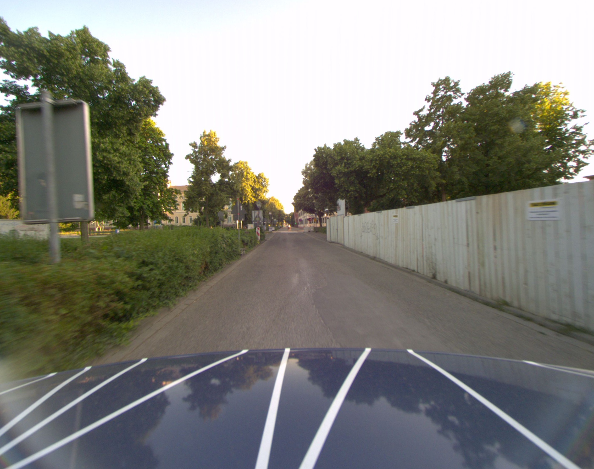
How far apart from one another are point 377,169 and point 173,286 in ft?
61.1

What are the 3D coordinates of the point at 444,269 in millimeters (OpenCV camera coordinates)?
(3614, 855, 6056)

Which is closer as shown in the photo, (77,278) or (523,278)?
(77,278)

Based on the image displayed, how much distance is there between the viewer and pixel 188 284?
582cm

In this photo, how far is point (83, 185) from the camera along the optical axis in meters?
3.00

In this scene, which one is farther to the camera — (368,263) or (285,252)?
(285,252)

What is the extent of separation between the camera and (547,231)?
143 inches

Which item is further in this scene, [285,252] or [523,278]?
[285,252]

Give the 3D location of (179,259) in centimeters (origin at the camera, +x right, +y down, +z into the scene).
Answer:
(-229, 48, 454)

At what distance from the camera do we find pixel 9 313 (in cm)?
194

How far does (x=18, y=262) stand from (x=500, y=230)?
844 cm

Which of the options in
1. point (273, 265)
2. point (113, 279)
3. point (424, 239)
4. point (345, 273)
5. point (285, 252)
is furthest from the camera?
point (285, 252)

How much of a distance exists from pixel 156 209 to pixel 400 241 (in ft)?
88.9

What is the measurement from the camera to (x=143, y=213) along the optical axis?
27.1 meters

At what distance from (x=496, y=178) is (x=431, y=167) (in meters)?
8.17

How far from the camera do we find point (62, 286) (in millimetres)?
2618

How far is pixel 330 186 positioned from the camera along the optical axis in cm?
2645

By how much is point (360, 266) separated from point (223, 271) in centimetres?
533

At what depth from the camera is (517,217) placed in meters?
4.06

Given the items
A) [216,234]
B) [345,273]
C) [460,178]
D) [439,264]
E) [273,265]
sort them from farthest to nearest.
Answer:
1. [460,178]
2. [273,265]
3. [345,273]
4. [216,234]
5. [439,264]

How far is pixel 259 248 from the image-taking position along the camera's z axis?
703 inches

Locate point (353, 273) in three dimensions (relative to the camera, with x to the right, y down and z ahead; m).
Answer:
(1.95, 1.35, 8.42)

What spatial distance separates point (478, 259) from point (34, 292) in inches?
267
